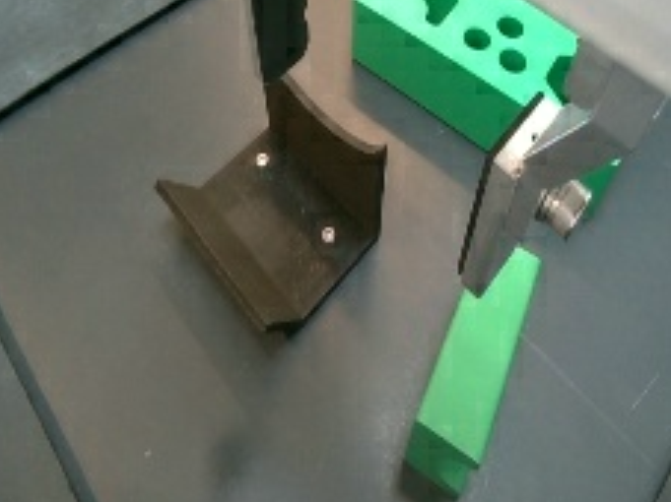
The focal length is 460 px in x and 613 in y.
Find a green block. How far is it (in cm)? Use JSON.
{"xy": [453, 423], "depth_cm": 22.7}
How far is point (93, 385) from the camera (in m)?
0.294
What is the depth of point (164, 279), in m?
0.328
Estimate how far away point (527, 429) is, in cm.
28.4
